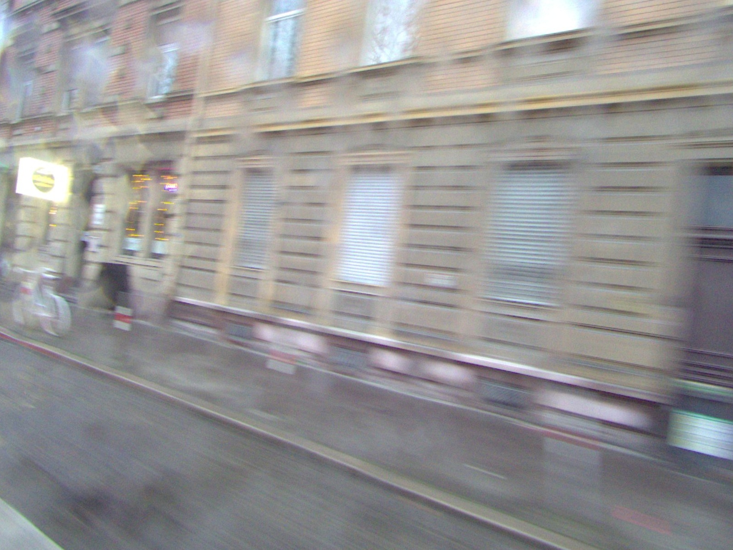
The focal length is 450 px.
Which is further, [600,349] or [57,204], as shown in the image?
[57,204]

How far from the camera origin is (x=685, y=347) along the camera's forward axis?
209 inches

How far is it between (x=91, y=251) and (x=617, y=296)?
39.1ft

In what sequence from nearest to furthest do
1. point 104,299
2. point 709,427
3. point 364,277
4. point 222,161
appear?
point 709,427 < point 104,299 < point 364,277 < point 222,161

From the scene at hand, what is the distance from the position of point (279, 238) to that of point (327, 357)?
237 cm

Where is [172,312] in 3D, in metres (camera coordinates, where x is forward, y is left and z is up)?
(9.95, 4.25, -0.79)

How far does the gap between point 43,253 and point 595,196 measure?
14.8 metres

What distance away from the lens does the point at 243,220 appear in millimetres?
9322

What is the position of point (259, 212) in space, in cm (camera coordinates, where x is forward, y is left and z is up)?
(908, 213, 120)

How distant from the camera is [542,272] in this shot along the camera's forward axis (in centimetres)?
616

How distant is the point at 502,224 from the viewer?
21.4ft

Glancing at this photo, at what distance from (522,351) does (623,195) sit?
2.26 m

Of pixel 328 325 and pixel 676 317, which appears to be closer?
pixel 676 317

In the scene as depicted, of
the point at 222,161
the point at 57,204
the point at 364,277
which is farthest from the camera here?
the point at 57,204

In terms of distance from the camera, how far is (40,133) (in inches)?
545

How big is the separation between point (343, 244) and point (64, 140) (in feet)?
31.6

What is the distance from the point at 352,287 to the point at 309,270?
900mm

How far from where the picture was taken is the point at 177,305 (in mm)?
9847

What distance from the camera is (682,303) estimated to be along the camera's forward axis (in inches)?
210

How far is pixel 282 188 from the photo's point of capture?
857cm

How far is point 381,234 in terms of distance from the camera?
757 cm

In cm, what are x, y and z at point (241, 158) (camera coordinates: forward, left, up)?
(920, 251, 225)

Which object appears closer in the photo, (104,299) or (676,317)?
(676,317)
